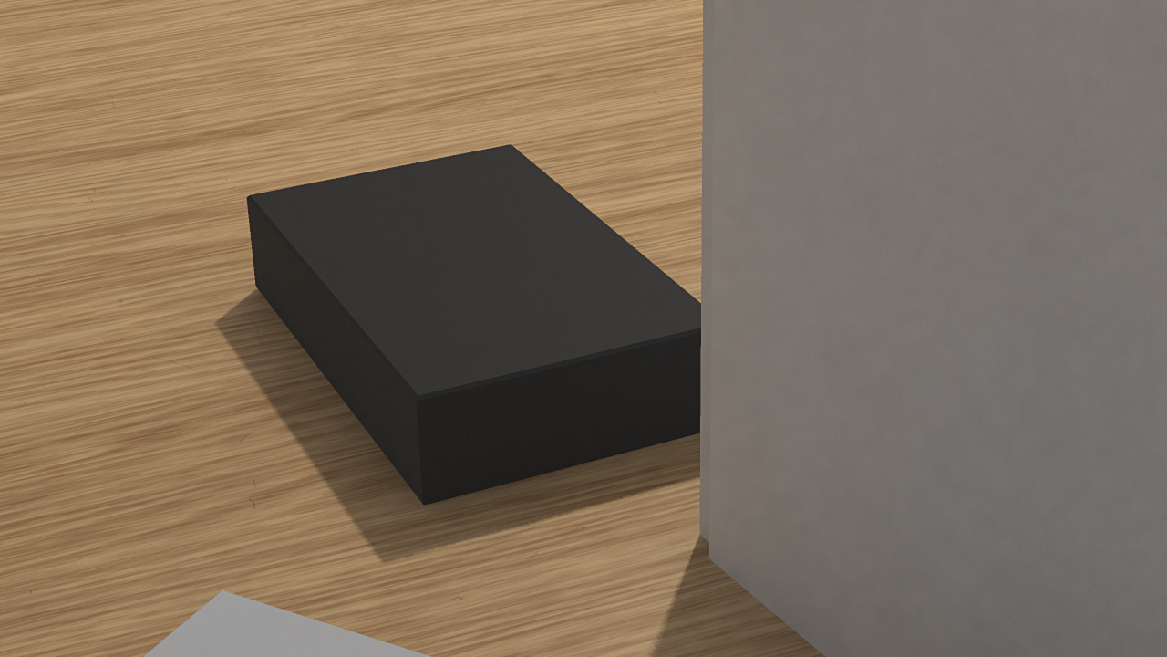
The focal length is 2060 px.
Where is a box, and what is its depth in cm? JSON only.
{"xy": [479, 318], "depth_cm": 46.5}
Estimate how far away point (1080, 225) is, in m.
0.301
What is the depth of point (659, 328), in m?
0.459
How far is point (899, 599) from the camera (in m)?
0.368
